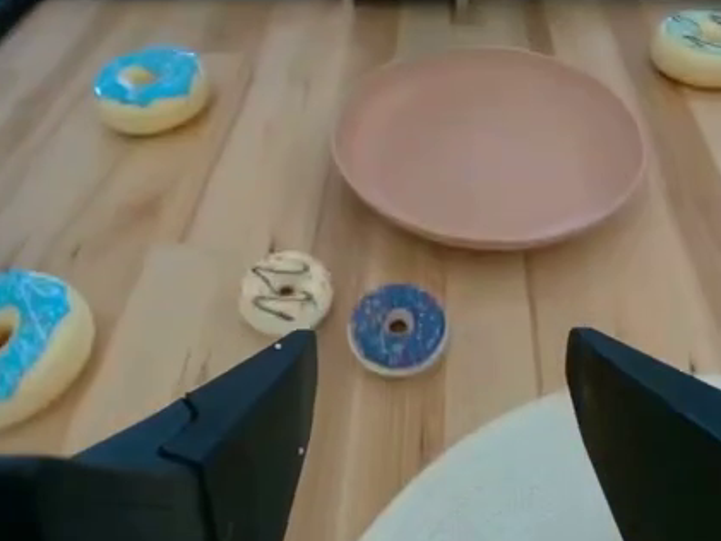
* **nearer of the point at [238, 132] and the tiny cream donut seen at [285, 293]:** the tiny cream donut seen at [285, 293]
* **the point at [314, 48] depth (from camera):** 46.3 centimetres
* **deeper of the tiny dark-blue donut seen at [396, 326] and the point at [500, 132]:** the point at [500, 132]
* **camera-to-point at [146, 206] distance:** 35.7 centimetres
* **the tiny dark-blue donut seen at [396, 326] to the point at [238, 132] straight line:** 20.5 centimetres
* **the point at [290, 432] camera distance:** 8.9 centimetres
